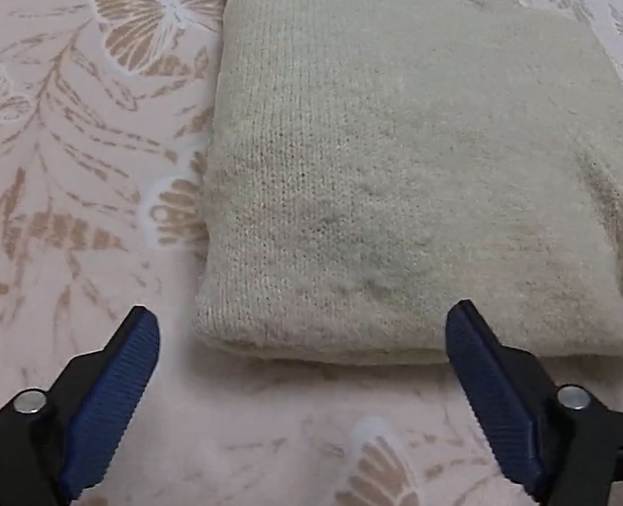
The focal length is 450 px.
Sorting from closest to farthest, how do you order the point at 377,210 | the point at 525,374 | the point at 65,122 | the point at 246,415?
the point at 525,374 < the point at 377,210 < the point at 246,415 < the point at 65,122

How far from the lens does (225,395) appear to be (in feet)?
0.585

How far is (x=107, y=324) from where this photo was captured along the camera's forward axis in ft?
0.587

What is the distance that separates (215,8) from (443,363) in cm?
26.8

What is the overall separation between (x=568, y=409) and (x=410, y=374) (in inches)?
4.95

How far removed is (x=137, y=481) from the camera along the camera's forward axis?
0.513 ft

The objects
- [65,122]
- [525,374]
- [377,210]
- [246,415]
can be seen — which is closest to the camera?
[525,374]

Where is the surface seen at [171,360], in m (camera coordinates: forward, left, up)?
(0.179, 0.057, -0.046)

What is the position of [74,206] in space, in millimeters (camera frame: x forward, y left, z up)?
(197, 114, 19)

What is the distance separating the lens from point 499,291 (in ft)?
0.546

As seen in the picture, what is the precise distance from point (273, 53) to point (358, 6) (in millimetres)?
66

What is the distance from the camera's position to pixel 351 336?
0.154 m

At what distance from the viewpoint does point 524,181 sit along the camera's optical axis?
0.181 metres

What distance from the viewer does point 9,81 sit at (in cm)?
21.8

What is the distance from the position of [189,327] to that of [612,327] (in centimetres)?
19.0

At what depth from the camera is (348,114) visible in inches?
6.35

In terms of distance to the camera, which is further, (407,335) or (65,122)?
(65,122)

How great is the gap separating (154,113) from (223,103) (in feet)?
0.270

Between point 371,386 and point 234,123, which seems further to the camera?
point 371,386

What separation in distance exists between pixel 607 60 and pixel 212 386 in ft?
1.026

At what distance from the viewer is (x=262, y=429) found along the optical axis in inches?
6.91

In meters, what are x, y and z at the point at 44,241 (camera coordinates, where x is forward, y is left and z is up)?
(0.186, 0.124, 0.001)

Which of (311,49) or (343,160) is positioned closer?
(343,160)
